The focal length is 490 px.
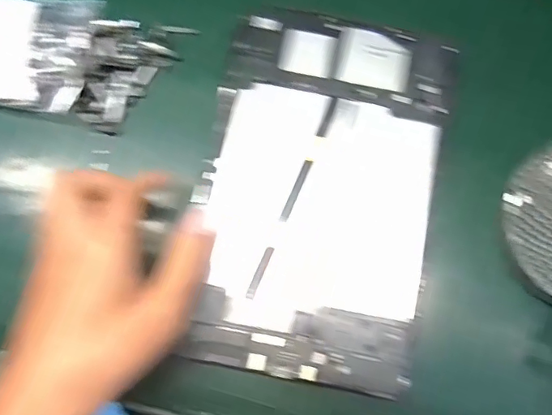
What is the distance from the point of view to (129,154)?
1.174 feet

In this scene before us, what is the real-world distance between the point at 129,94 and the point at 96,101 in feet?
0.072

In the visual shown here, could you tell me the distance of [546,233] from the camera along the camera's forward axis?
0.310 m

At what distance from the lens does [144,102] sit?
0.359 metres

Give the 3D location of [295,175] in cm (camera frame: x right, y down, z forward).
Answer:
(1.3, -2.0, 31.6)

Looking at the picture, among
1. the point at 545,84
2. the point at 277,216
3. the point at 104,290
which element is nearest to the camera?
the point at 104,290

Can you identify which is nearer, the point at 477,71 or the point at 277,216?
the point at 277,216

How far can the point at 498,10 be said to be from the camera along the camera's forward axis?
621mm

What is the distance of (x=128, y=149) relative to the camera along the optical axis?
1.176 ft

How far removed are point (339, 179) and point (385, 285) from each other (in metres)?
0.075

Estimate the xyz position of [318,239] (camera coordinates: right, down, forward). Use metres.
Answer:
(0.028, 0.020, 0.313)

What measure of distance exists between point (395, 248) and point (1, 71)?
290 millimetres

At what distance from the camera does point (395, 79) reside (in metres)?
0.327

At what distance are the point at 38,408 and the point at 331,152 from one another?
0.212m

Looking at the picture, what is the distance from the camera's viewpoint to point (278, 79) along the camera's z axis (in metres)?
0.333

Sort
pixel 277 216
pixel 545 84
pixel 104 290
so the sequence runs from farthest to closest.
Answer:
pixel 545 84, pixel 277 216, pixel 104 290

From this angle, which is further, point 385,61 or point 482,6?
point 482,6

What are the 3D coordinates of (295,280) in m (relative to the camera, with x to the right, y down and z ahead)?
(0.012, 0.046, 0.305)

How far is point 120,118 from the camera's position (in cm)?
35.6

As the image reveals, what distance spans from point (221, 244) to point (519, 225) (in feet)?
0.647

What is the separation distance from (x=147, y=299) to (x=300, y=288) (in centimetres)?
9.1

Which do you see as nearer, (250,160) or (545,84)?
(250,160)

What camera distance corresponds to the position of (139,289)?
26.5 cm
